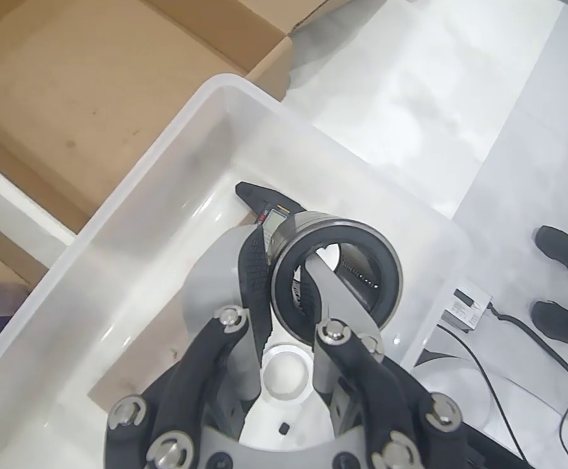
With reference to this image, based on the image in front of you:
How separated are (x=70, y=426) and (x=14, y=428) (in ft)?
0.123

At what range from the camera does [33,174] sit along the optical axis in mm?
262

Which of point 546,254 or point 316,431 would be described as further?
point 546,254

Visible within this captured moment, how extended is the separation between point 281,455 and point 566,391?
1.406 metres

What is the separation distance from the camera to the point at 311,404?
9.57 inches

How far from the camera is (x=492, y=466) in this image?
2.134 feet

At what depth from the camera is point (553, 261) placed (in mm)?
1079

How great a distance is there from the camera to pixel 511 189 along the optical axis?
1.135 meters

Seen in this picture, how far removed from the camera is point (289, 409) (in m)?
0.240

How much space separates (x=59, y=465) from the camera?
0.212 m

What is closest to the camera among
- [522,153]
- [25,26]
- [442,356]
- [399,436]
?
[399,436]

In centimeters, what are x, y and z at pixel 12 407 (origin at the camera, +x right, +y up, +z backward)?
(-17.8, -11.2, -18.0)

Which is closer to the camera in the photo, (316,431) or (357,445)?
(357,445)

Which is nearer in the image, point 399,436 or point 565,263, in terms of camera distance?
point 399,436

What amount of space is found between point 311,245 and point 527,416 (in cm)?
82.2

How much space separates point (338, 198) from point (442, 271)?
0.091 m

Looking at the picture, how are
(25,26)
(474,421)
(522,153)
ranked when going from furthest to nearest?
(522,153)
(474,421)
(25,26)

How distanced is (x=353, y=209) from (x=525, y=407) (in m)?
0.737

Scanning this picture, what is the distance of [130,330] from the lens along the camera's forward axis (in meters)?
0.241

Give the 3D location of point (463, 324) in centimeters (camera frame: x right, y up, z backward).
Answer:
(56.9, -28.5, -93.9)

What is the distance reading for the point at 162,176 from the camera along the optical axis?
0.191 m

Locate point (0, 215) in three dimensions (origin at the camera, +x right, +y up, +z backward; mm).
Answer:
(-246, 17, -251)
